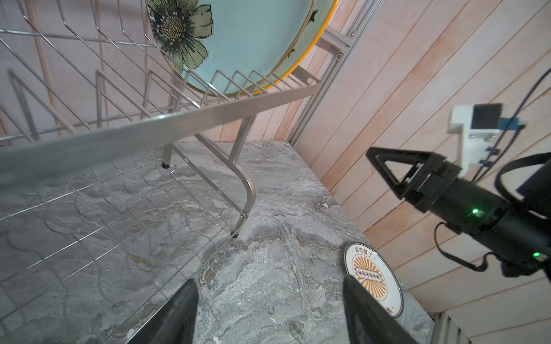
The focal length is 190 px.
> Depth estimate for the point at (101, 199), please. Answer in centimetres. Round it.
Approximately 35 cm
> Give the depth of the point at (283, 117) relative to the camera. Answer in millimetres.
Approximately 714 mm
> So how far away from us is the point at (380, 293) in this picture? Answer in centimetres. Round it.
Approximately 48 cm
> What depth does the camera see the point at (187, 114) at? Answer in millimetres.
Approximately 71 mm
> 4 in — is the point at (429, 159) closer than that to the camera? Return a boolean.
False
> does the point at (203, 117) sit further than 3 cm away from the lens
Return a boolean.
True
